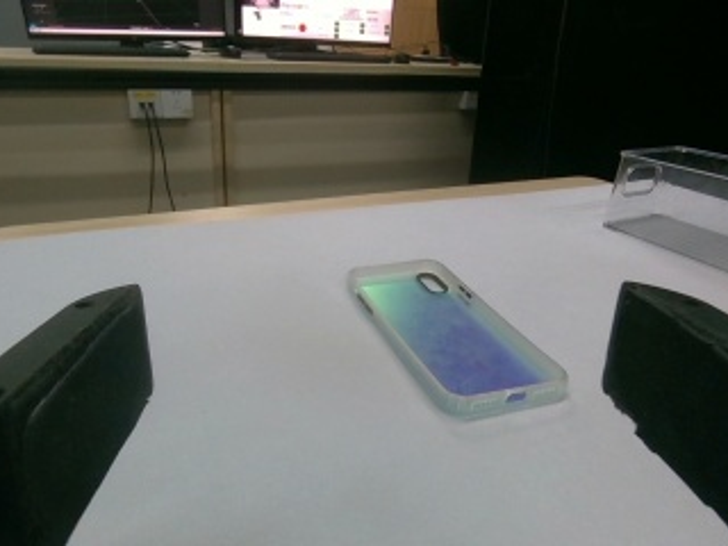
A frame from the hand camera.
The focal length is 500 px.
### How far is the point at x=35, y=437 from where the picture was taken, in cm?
5.8 cm

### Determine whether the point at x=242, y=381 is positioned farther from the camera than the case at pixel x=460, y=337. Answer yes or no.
no

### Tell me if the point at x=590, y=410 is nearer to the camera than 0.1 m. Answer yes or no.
no

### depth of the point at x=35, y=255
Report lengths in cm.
35.0 cm

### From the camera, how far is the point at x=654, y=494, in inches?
8.1 in

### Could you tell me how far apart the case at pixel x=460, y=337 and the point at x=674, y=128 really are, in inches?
42.7 in

